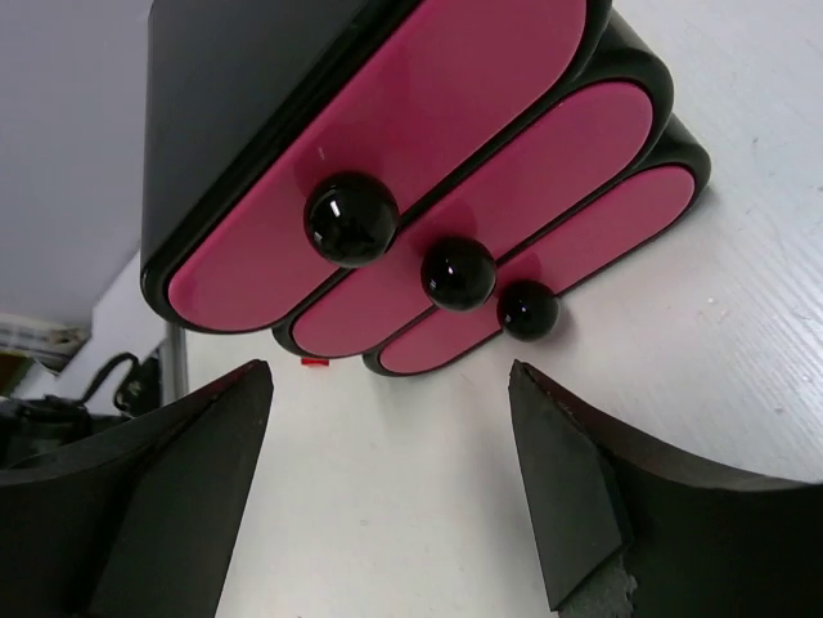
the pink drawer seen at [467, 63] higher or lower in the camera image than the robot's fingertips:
Higher.
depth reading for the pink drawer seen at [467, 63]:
0.141 meters.
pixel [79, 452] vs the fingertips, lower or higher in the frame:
Lower.
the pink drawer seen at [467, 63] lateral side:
Right.
